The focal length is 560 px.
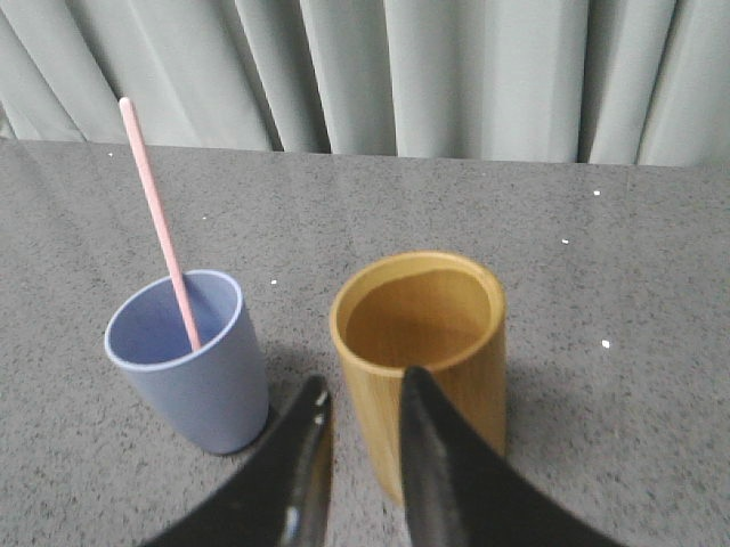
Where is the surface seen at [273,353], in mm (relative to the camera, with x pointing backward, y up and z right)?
(-426, -71, -67)

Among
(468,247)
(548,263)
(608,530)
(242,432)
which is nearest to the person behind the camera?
(608,530)

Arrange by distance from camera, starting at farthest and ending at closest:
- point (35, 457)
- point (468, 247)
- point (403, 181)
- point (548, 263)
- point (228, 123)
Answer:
point (228, 123)
point (403, 181)
point (468, 247)
point (548, 263)
point (35, 457)

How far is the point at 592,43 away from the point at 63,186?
61.7cm

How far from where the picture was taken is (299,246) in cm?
52.7

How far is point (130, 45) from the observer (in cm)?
66.6

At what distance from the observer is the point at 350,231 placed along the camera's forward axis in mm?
531

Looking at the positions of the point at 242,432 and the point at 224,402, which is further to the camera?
the point at 242,432

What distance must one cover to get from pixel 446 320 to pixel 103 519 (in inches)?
9.51

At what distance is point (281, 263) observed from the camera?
51.2 centimetres

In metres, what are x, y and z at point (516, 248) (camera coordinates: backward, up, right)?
(-0.475, 0.010, 0.130)

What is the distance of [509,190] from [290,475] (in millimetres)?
499

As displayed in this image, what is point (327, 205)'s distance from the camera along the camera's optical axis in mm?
574

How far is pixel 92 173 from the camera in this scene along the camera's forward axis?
71.1 cm

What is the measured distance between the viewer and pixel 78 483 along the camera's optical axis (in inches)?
14.40

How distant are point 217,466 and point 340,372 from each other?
102mm

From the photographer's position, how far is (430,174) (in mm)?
586

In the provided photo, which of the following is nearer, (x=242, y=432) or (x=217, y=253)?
(x=242, y=432)

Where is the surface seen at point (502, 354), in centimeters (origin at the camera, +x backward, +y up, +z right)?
(-25.5, -4.3, 6.4)

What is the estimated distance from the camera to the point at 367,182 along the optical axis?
594mm

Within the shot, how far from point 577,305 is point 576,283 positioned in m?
0.025

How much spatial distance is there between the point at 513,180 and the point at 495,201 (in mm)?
39

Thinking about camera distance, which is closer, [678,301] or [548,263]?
[678,301]
